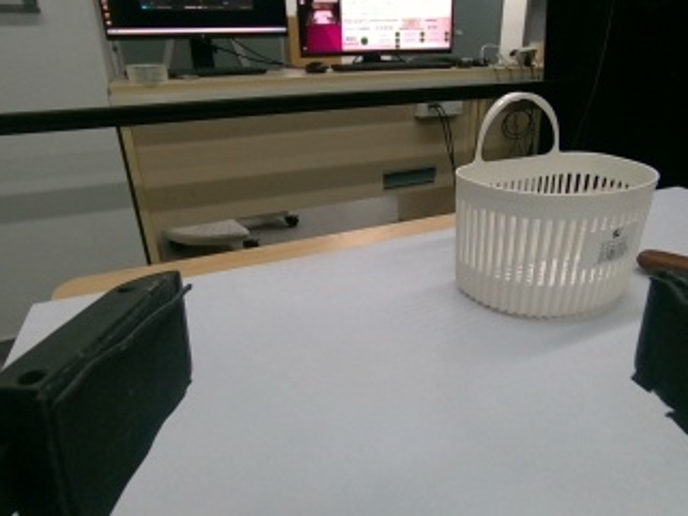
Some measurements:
Query: Give me the width of the basket near x=553, y=209, please.
Result: Close to 151 mm.
